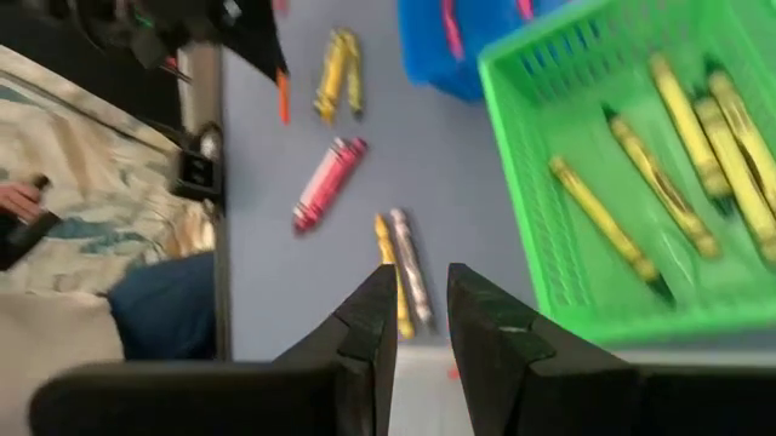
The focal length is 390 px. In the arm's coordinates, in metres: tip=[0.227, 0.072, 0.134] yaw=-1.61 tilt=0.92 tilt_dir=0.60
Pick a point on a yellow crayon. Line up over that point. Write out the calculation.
Yellow crayon: pixel (683, 213)
Where the gripper would land: (560, 316)
Error right in the image ~ 0.062 m
Error up in the image ~ 0.041 m
Image right, in the arm's axes = (cos(yaw), sin(yaw)) = (cos(-1.61), sin(-1.61)) = (-0.039, -0.999)
Image up, in the arm's axes = (-sin(yaw), cos(yaw)) = (0.999, -0.039)
Move = error right * image right + error up * image up = 0.062 * (-0.039, -0.999) + 0.041 * (0.999, -0.039) = (0.039, -0.064) m
New position = tip + move = (0.227, 0.072) + (0.039, -0.064) = (0.266, 0.008) m
Distance to move = sqrt(0.039**2 + (-0.064)**2) = 0.075 m
Lined up to begin with (within 0.02 m)? 0.075 >= 0.02, so no
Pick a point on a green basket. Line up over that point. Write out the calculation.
Green basket: pixel (566, 66)
Where the gripper would land: (560, 316)
Error right in the image ~ 0.028 m
Error up in the image ~ 0.128 m
Image right, in the arm's axes = (cos(yaw), sin(yaw)) = (cos(-1.61), sin(-1.61)) = (-0.039, -0.999)
Image up, in the arm's axes = (-sin(yaw), cos(yaw)) = (0.999, -0.039)
Move = error right * image right + error up * image up = 0.028 * (-0.039, -0.999) + 0.128 * (0.999, -0.039) = (0.127, -0.033) m
New position = tip + move = (0.227, 0.072) + (0.127, -0.033) = (0.354, 0.039) m
Distance to move = sqrt(0.127**2 + (-0.033)**2) = 0.131 m
Lined up to begin with (within 0.02 m)? 0.131 >= 0.02, so no
